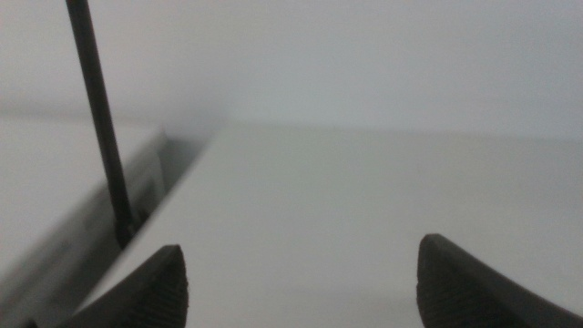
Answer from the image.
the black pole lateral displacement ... 20.8 centimetres to the left.
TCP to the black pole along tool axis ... 34.6 centimetres.
